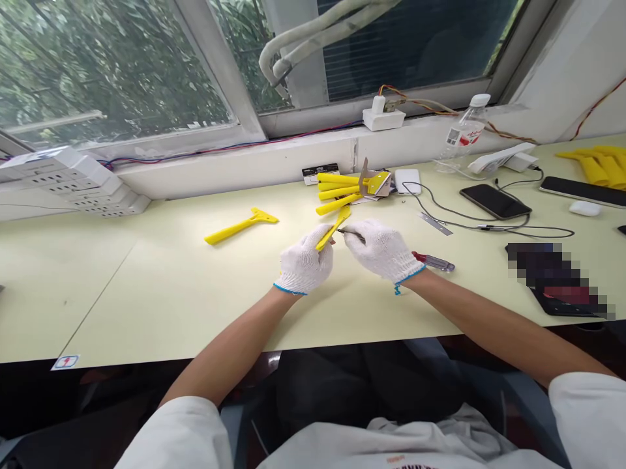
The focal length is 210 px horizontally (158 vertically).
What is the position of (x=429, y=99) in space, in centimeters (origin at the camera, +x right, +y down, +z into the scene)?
(31.1, -47.2, 54.3)

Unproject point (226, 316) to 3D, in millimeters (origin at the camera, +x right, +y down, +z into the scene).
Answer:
(-214, 269, 516)

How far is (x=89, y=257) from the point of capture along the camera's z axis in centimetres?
55.6

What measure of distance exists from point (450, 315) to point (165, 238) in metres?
0.700

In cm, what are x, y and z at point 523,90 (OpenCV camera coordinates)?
(53.2, -48.1, 51.0)

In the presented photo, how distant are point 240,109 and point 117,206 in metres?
0.536

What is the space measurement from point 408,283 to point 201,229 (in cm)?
57.2

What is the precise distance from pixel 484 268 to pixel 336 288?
11.32 inches

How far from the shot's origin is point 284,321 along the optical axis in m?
0.369

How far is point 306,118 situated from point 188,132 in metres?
0.338

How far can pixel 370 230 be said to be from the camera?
31.2 centimetres

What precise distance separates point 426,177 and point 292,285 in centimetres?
54.5

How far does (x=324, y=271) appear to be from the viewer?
0.335 metres

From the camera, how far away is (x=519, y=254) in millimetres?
383

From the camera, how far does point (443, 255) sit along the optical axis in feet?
1.364

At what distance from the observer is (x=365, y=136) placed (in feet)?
1.851

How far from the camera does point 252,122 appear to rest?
573mm

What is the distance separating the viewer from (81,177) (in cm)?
55.6
